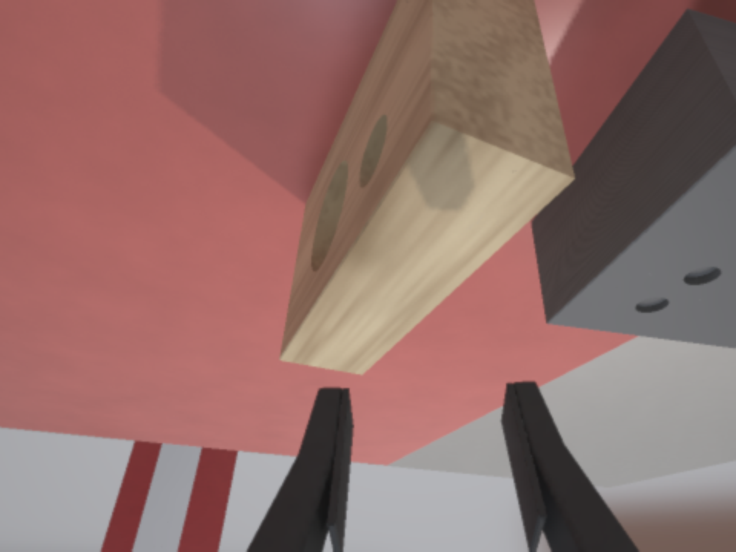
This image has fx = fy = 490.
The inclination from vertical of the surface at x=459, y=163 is 90 degrees.
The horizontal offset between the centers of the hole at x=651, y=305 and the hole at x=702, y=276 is 24 millimetres.
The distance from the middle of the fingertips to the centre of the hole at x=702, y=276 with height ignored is 108 millimetres.
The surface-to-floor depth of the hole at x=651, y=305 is 3 millimetres.
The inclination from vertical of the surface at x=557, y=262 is 0 degrees.
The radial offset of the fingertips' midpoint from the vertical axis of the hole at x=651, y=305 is 109 millimetres.
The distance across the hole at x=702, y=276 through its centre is 13 millimetres.
